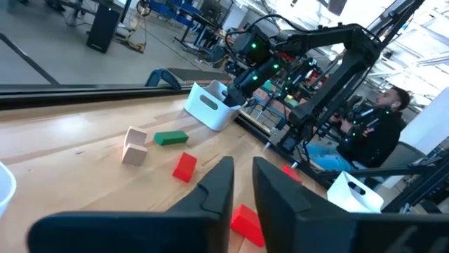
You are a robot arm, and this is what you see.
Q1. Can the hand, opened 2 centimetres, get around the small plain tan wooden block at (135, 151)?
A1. No

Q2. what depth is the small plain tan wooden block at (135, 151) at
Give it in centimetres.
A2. Roughly 34.3 centimetres

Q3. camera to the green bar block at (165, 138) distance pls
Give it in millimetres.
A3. Roughly 441 millimetres

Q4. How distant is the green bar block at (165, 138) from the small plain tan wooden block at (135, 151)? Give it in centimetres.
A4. Roughly 10.2 centimetres

